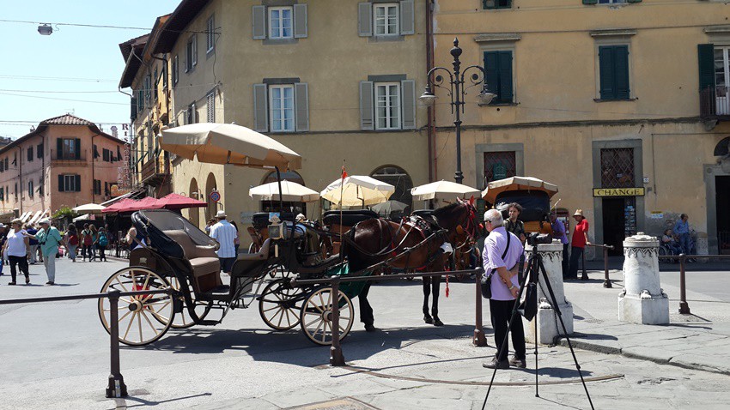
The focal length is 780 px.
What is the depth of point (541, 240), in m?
8.160
